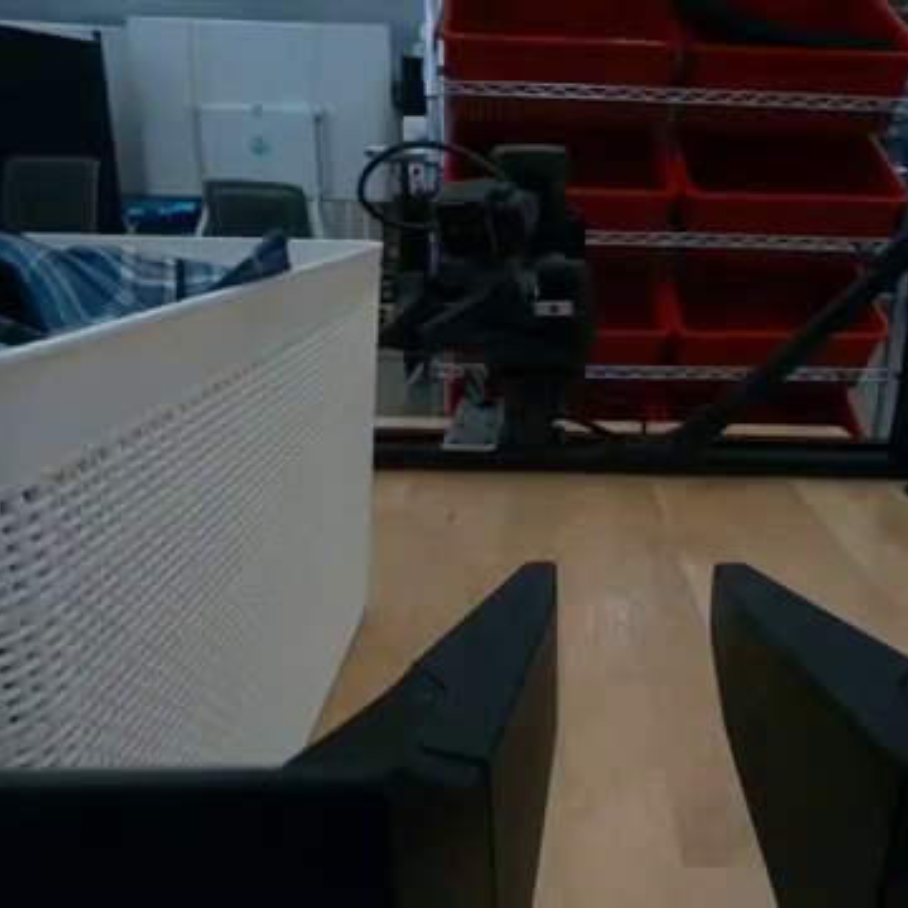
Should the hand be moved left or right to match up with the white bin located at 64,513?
Left
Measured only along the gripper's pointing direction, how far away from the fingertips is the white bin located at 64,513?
5.2 centimetres
